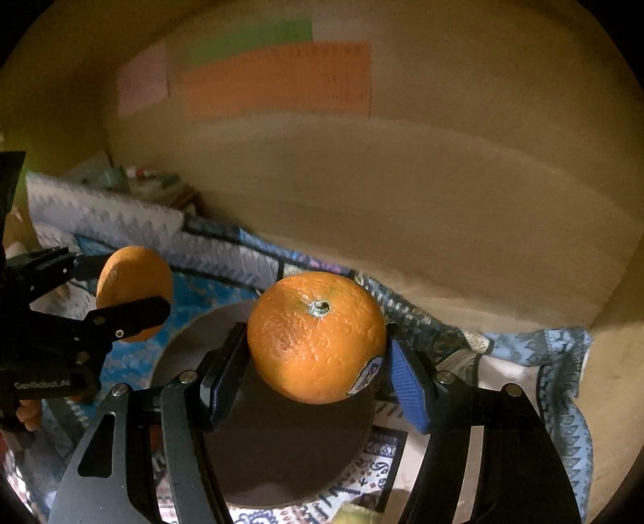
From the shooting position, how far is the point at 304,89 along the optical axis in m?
0.166

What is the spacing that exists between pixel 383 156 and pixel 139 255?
0.191m

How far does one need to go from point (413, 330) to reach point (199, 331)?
0.219m

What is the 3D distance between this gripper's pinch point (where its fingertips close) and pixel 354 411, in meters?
0.092

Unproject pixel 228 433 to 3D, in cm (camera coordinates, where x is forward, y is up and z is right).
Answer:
(16.2, -13.5, -7.1)

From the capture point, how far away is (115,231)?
19.7 cm

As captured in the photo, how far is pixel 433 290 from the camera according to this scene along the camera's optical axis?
0.232m

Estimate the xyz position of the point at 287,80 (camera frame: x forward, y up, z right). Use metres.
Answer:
(0.165, 0.157, -0.024)

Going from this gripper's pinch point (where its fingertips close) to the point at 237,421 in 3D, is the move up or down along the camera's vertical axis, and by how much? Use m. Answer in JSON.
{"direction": "down", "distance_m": 0.091}

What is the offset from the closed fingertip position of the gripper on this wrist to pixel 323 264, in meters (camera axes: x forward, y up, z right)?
(0.133, 0.040, 0.008)

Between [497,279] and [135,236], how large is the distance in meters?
0.366

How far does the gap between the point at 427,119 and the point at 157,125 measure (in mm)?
319

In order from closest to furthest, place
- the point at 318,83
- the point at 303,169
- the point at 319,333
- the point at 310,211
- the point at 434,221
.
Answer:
the point at 319,333 → the point at 318,83 → the point at 434,221 → the point at 303,169 → the point at 310,211

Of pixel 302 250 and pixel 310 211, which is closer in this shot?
pixel 310 211

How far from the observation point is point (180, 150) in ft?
0.840

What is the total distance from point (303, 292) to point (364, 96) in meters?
0.154

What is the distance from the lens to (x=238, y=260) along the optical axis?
0.279 meters

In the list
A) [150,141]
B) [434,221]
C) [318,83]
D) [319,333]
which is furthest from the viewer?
[150,141]

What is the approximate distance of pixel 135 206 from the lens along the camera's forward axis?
0.201 meters

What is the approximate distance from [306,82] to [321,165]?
0.076m

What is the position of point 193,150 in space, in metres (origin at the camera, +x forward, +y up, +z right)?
(0.249, 0.140, -0.145)

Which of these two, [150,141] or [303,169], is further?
[150,141]

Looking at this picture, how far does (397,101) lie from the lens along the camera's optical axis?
0.481ft

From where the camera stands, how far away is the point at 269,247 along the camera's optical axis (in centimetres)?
26.8

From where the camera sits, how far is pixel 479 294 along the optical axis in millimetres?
211

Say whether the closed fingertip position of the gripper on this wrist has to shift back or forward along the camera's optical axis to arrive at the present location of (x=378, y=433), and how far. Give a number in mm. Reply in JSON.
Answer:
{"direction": "forward", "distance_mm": 37}
